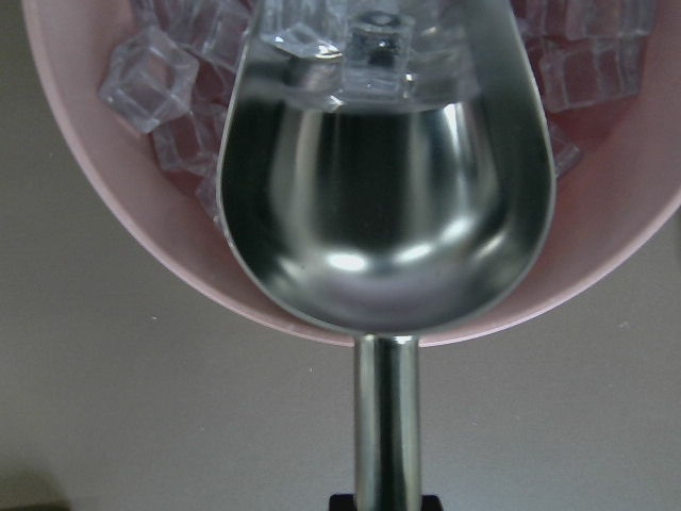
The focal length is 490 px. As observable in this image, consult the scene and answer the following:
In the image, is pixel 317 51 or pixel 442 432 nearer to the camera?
pixel 317 51

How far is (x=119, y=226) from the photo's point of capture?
0.752 ft

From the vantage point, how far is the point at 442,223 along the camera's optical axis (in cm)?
14.2

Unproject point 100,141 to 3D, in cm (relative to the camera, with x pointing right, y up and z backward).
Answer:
(-8.0, 3.7, -16.2)

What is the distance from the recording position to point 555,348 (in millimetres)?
263

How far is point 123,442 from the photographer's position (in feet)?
0.82

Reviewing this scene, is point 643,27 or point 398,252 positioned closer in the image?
point 398,252

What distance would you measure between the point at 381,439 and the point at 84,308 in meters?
0.18

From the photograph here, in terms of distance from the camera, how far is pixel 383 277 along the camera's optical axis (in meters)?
0.14

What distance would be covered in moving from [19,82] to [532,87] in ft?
0.69

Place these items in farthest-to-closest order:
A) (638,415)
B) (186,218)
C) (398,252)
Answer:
(638,415)
(186,218)
(398,252)

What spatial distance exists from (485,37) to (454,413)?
18.9cm

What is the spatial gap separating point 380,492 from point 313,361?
0.15m

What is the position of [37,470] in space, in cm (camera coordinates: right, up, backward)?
(-15.4, -11.0, -24.8)

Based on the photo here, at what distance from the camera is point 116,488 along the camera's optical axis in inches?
10.02

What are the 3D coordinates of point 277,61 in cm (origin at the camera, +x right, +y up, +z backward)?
(-2.0, 6.0, -15.4)

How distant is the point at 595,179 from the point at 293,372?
0.16 meters

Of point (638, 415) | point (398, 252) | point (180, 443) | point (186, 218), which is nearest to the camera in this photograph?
point (398, 252)

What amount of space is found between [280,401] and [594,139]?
0.19m

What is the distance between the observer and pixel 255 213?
14.3 centimetres

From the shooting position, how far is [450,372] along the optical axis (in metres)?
0.26

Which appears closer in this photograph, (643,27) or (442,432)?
(643,27)

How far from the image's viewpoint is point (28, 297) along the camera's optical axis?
23.2 centimetres
